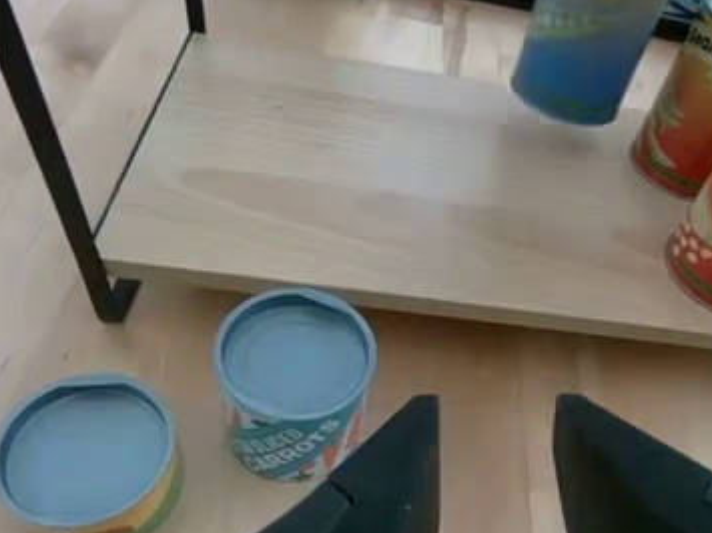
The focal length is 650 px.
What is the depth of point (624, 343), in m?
0.38
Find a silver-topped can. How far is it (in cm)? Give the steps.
Location: (293, 355)
Edge pixels: (294, 289), (294, 479)
Apparent span = 479 - 289 = 190 px
Real span ≈ 8.2 cm
Depth = focal length · real span / apparent span = 650 · 8.2 / 190 = 28.1 cm
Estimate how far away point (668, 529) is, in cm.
6.6
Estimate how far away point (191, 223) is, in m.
0.31
